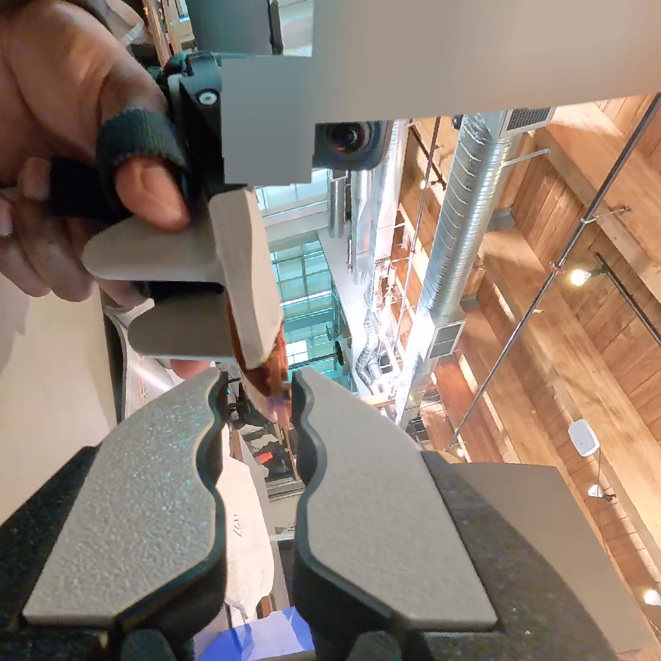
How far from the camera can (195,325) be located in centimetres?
18.1

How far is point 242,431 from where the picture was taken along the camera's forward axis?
13.927 feet

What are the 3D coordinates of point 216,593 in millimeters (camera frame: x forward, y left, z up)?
(66, 19, -44)

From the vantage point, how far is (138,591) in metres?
0.056

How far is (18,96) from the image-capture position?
177 millimetres

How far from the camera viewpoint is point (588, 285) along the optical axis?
4041 mm

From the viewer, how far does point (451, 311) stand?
4879 millimetres

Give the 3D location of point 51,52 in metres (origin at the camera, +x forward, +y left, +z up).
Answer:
(0.167, 0.104, 0.099)

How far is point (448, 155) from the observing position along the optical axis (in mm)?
5261

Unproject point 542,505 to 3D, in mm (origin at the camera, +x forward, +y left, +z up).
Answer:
(750, -333, -294)

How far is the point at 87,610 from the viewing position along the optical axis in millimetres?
53

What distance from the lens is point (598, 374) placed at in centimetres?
391.8
